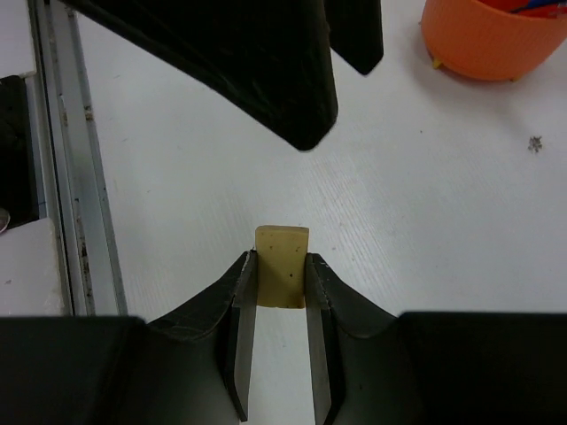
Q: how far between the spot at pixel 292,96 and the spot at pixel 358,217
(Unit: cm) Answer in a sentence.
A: distance from the spot at pixel 292,96 to the spot at pixel 358,217 is roughly 26.6 cm
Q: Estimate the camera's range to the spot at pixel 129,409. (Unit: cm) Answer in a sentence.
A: The depth of the spot at pixel 129,409 is 3.8 cm.
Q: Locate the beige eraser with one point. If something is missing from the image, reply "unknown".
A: 283,257
